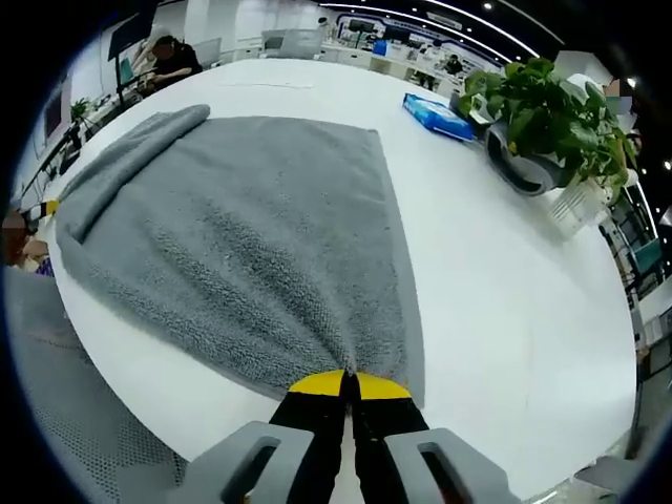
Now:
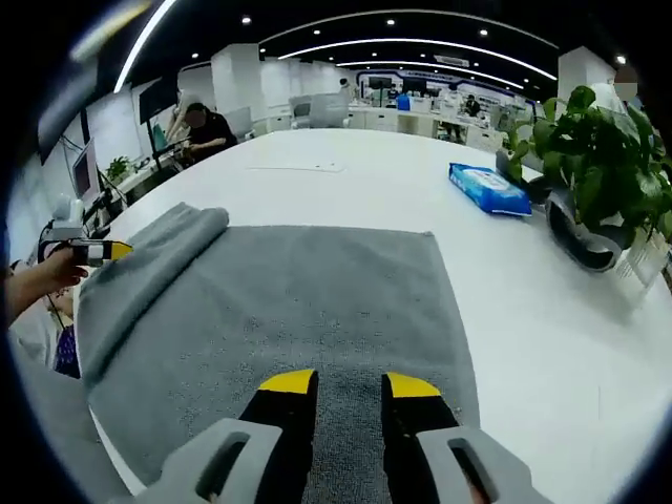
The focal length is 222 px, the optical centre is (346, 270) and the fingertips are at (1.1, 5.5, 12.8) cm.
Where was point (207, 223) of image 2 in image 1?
[193, 113]
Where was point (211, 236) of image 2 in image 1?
[194, 124]
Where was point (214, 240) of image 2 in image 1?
[196, 127]
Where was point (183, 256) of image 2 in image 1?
[170, 136]
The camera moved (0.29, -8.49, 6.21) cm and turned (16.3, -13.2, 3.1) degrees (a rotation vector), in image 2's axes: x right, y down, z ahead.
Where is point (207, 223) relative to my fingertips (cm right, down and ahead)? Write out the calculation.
In image 1: (193, 113)
Lens distortion: too large to triangulate
Estimated depth ≈ 24.9 cm
Right of the camera ≈ -18.5 cm
Down from the camera ≈ -6.3 cm
From the fingertips = (right, down, depth) − fingertips = (-18.5, -6.3, 24.9) − (1.1, 5.5, 12.8) = (-19.6, -11.8, 12.1) cm
Would the fingertips close on that exact spot? no
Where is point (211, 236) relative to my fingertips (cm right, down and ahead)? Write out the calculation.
In image 1: (194, 124)
Lens distortion: too large to triangulate
Estimated depth ≈ 24.9 cm
Right of the camera ≈ -17.6 cm
Down from the camera ≈ -4.4 cm
From the fingertips = (right, down, depth) − fingertips = (-17.6, -4.4, 24.9) − (1.1, 5.5, 12.8) = (-18.7, -9.9, 12.1) cm
Would the fingertips close on that exact spot? no
